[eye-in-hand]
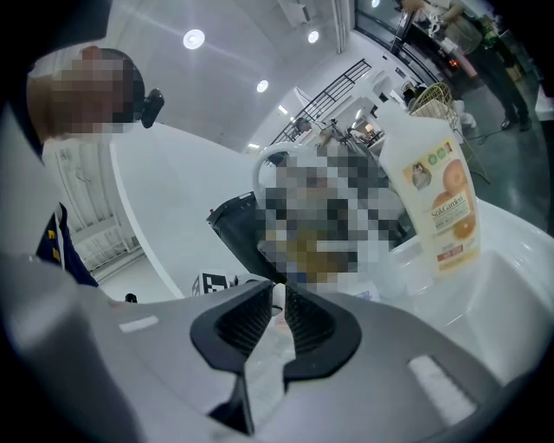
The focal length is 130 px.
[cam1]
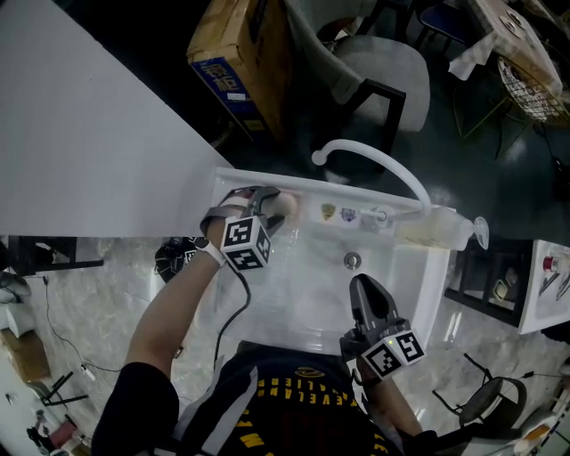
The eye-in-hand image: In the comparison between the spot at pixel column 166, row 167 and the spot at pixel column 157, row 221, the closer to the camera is the spot at pixel column 157, row 221.
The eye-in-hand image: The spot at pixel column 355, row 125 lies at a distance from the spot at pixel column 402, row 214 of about 628.3 cm.
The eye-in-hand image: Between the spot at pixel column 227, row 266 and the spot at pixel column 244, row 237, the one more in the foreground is the spot at pixel column 227, row 266.
